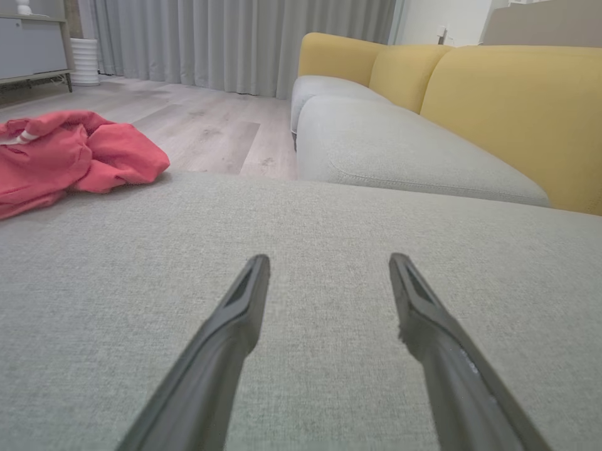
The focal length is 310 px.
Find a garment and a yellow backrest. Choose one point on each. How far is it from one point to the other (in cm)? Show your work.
Garment: at (49, 154), depth ~ 26.8 cm
Yellow backrest: at (601, 118), depth ~ 65.8 cm
Difference in the image plane ~ 88.5 cm
Depth difference = 65.8 - 26.8 = 39.0 cm
Total distance = sqrt(difference in the image plane**2 + depth difference**2) = sqrt(88.5**2 + 39.0**2) = 96.7 cm
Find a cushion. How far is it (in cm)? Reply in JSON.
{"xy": [370, 145], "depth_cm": 72.7}
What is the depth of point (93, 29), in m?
2.95
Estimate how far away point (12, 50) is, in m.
1.70
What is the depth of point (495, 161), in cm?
82.2
